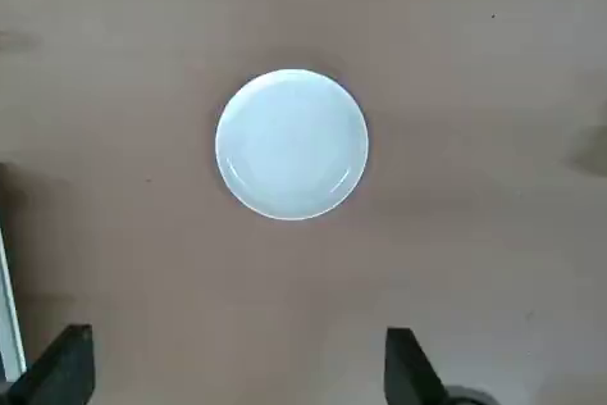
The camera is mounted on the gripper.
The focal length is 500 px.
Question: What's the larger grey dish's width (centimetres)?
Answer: 18.6

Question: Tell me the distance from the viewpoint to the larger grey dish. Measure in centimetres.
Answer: 61.0

